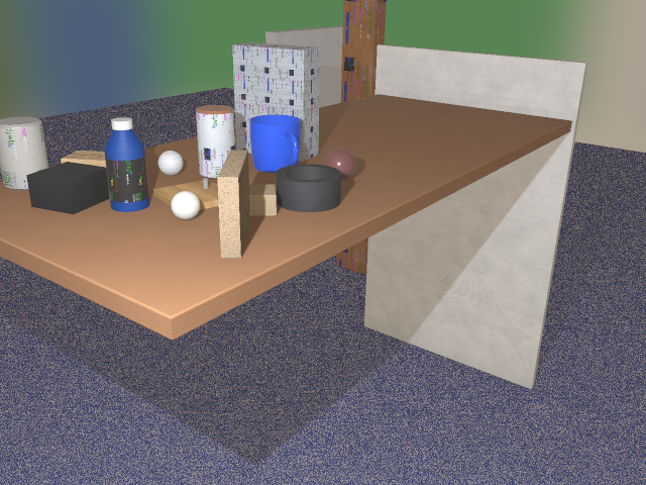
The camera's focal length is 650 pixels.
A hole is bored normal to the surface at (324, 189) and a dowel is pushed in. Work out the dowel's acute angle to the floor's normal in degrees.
approx. 90°
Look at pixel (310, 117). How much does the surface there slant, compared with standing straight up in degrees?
approx. 0°
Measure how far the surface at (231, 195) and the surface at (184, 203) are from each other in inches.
approx. 6.4 inches
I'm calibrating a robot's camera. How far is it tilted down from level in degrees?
approx. 22°
